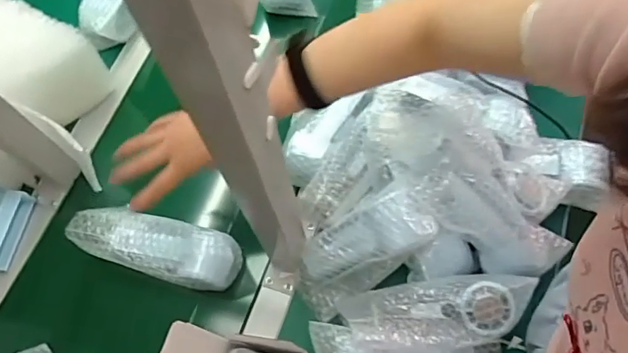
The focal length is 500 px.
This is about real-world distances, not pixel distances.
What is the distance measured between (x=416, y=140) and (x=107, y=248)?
387 mm

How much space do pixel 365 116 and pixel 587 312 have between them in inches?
15.71

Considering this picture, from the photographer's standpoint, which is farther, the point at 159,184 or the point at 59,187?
the point at 59,187

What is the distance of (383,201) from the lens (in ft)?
1.75

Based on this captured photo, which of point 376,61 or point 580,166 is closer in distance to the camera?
point 376,61

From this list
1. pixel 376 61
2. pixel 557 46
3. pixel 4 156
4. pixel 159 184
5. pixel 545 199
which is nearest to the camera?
pixel 557 46

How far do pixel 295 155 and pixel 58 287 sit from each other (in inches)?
16.28

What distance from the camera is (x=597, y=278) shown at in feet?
0.89

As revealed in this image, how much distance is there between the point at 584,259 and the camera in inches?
11.15

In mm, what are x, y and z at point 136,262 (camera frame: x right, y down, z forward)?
(-211, 102, 595)

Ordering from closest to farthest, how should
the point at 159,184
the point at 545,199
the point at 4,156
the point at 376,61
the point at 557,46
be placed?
1. the point at 557,46
2. the point at 376,61
3. the point at 159,184
4. the point at 545,199
5. the point at 4,156

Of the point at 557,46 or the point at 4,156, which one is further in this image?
the point at 4,156

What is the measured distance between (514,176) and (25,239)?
625 mm

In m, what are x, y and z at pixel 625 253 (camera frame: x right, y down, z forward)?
(0.157, 0.039, 0.248)

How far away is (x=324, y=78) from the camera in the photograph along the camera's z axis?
1.542 ft

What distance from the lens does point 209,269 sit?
0.58m

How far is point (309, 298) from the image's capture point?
0.61 meters

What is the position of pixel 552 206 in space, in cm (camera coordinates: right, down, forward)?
(28.0, 3.5, 57.8)

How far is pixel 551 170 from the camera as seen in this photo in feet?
2.02

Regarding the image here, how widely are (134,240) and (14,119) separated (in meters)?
0.19

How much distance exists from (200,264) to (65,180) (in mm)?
260

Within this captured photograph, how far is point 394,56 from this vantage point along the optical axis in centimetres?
44.0

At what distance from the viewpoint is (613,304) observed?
0.843 ft
